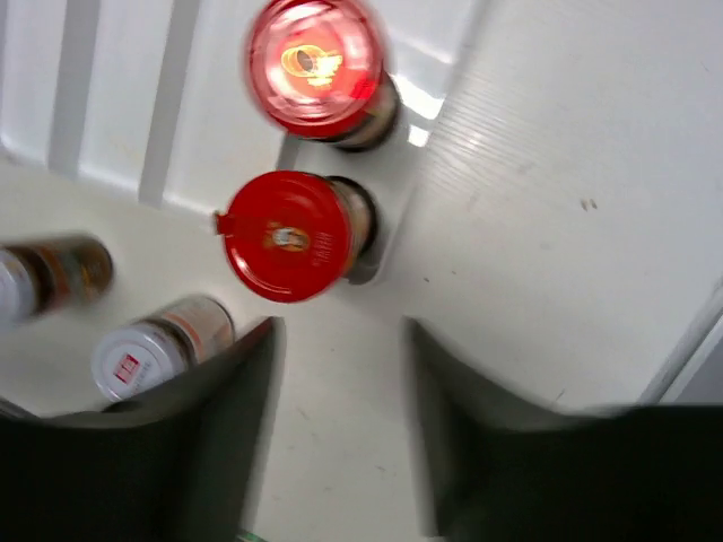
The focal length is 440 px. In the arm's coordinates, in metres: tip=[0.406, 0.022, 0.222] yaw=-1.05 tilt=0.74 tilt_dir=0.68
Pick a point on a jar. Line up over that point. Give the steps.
Jar: pixel (295, 228)
Spot straight below the gripper: (391, 257)
Gap right in the picture ≈ -0.036 m
Gap up in the picture ≈ 0.029 m
Picture right, in the arm's axes = (cos(yaw), sin(yaw)) = (cos(-1.05), sin(-1.05)) = (0.498, -0.867)
Picture up, in the arm's axes = (-sin(yaw), cos(yaw)) = (0.867, 0.498)
Move = gap right · picture right + gap up · picture up = -0.036 · (0.498, -0.867) + 0.029 · (0.867, 0.498) = (0.007, 0.046) m
Target = tip + move = (0.406, 0.022) + (0.007, 0.046) = (0.413, 0.068) m
Length of the move = √(0.007² + 0.046²) = 0.047 m
Already lined up (within 0.02 m)? 0.047 ≥ 0.02, so no
